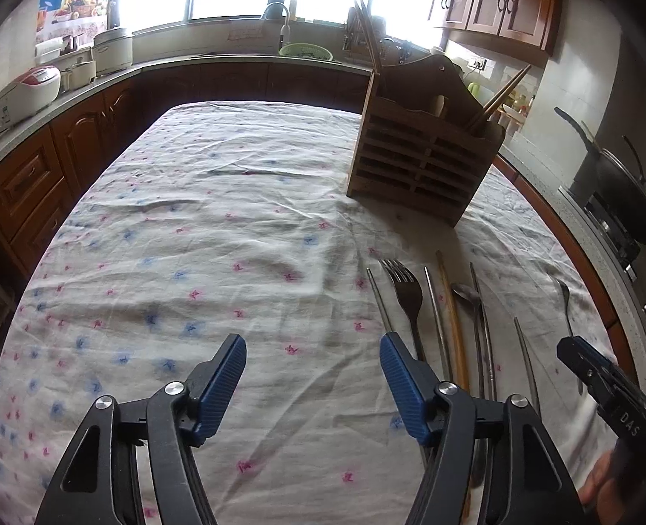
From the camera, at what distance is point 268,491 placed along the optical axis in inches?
3.86

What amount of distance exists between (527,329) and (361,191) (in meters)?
0.241

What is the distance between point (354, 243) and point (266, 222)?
8.1cm

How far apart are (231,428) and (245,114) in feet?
1.596

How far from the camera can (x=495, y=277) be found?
25.0 cm

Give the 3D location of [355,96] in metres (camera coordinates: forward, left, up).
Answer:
(1.188, -0.182, 0.877)

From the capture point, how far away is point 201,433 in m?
0.058

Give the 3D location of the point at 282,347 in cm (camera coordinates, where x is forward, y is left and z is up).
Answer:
(15.9, 2.5, -5.4)

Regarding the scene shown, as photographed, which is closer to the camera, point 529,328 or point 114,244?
point 114,244

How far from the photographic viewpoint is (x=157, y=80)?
93.9cm

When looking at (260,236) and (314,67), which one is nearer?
(260,236)

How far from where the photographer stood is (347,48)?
1.249 m

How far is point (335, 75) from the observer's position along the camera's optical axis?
109.4cm

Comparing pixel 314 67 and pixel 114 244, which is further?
pixel 314 67

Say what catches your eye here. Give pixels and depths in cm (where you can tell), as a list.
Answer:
- fork [405, 288]: 21.0 cm
- wooden chopstick [452, 314]: 20.0 cm
- wok [622, 190]
- table [196, 229]: 21.3 cm
- sink [253, 55]: 98.5 cm
- spoon [469, 295]: 21.2 cm

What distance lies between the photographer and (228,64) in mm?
978

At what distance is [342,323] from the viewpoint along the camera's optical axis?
0.179m

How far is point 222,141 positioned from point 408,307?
32.9cm
